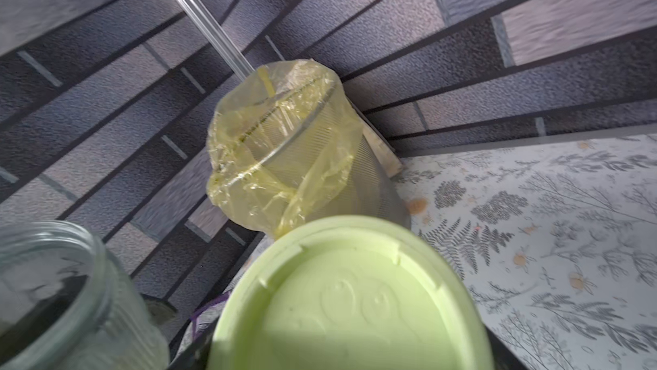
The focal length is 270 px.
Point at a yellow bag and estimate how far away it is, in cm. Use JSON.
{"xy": [269, 128], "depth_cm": 50.6}
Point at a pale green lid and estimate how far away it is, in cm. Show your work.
Pixel: (350, 327)
Opposite edges: (222, 314), (477, 314)
Apparent size = 477 - 222 = 255 px
Physical size ≈ 7.5 cm
Distance = focal length · physical size / apparent size = 270 · 7.5 / 255 = 7.9 cm
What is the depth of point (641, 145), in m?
0.347
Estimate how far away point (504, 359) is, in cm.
7.4
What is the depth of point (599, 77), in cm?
38.0
